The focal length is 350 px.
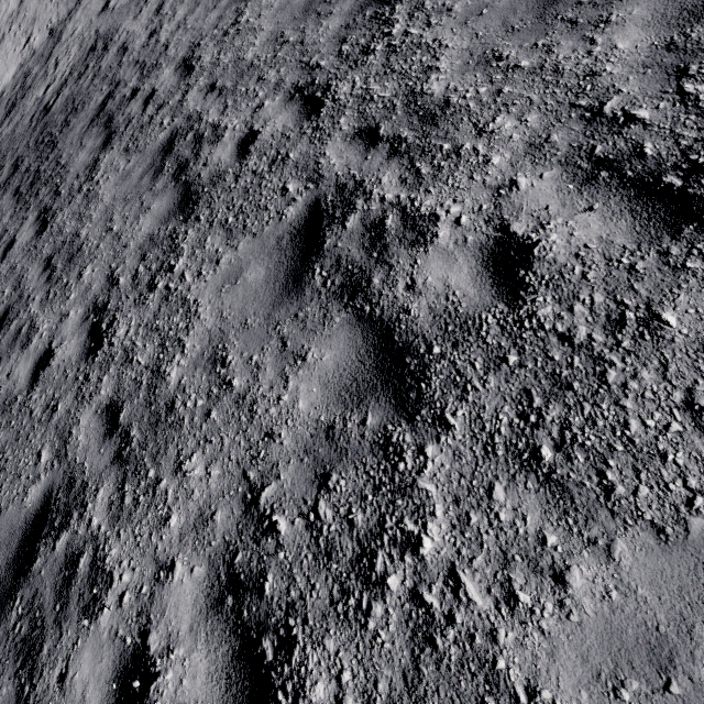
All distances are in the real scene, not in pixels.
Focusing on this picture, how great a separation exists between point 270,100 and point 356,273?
147 inches

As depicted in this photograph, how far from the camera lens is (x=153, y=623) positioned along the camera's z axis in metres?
2.62

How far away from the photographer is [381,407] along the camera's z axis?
259cm

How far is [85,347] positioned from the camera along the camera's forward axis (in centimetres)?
449

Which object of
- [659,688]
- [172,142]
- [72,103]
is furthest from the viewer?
[72,103]

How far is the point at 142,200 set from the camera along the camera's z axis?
550 centimetres

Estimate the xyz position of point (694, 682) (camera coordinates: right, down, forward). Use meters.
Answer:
(1.48, 1.43, 1.53)

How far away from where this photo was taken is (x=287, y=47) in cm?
558

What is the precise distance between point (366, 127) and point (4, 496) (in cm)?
579

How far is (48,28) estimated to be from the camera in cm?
1300

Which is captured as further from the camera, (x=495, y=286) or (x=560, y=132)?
(x=560, y=132)

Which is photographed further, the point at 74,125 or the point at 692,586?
the point at 74,125

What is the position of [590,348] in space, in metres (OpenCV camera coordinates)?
(1.49, -0.02, 2.21)

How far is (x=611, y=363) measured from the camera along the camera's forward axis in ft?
6.98

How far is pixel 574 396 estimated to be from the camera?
2.13 meters

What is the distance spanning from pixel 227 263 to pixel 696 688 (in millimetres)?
4549

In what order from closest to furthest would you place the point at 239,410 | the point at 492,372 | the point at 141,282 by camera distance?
the point at 492,372, the point at 239,410, the point at 141,282

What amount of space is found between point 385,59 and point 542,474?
4.96m

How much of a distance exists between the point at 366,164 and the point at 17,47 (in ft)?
61.6

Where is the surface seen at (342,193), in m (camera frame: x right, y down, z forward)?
(-0.10, -1.67, 3.69)

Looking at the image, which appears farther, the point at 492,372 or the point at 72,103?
the point at 72,103

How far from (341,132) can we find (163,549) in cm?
458

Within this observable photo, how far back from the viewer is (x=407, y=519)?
7.30 feet
